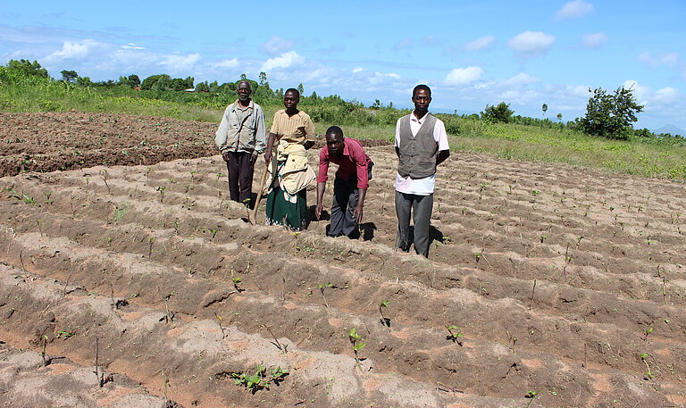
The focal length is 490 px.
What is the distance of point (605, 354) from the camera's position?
3318 mm

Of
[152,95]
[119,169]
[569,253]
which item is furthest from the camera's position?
[152,95]

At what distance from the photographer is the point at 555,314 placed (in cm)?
396

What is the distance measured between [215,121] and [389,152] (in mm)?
7891

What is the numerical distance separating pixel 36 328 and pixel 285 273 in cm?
183

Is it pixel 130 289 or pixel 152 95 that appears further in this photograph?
pixel 152 95

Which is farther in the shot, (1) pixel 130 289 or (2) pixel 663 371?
(1) pixel 130 289

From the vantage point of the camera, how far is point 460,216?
6.60 metres

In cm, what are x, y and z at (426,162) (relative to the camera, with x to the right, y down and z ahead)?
(76, -38, 445)

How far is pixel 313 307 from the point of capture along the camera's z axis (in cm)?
354

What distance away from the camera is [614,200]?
880 cm

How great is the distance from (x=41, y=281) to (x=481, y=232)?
4.38 meters

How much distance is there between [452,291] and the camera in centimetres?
386

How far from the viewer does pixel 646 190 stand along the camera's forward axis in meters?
10.3

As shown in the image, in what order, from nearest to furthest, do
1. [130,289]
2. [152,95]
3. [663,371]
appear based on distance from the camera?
[663,371] < [130,289] < [152,95]

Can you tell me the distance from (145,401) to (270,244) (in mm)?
2601

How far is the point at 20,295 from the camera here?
354 cm

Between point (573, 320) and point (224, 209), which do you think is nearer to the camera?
point (573, 320)

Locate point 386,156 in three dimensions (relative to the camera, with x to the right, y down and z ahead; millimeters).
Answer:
(1140, -1245, 12930)

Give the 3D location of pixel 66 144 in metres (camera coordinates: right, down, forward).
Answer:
(-5.66, -1.22, 10.05)

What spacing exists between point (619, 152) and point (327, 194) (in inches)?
611

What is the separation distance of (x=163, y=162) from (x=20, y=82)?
1454 cm

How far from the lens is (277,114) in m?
5.41
